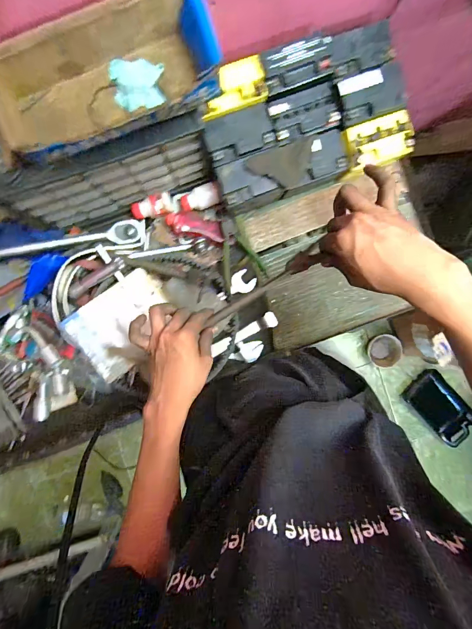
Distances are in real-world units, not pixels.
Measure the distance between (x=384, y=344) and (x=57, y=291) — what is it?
125.3 centimetres

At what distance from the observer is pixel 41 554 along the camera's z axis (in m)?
1.30

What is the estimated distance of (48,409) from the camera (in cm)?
61.8

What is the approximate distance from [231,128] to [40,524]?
1613 mm

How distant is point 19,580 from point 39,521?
0.19 m

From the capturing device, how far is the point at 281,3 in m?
0.44

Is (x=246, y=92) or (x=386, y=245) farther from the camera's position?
(x=246, y=92)

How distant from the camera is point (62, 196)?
469mm

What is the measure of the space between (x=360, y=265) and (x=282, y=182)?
0.26 metres

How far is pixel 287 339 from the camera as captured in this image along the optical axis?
65.5 cm

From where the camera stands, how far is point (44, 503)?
1.35 m

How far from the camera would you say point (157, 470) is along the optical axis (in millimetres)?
395

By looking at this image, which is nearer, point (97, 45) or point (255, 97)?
point (97, 45)

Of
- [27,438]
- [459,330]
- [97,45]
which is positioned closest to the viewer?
[459,330]

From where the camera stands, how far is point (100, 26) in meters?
0.36

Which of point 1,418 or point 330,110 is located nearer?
point 330,110

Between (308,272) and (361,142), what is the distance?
9.50 inches

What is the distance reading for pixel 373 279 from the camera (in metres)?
0.34

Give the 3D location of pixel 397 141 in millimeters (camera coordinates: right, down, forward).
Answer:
(279, -300, 561)

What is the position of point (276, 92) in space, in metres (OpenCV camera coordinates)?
(0.064, -0.352, 0.514)

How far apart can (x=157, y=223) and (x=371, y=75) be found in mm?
436

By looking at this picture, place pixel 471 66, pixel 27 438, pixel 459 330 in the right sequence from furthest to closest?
pixel 471 66 → pixel 27 438 → pixel 459 330

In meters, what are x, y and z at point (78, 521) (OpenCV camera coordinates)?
(-0.666, 0.876, 1.373)
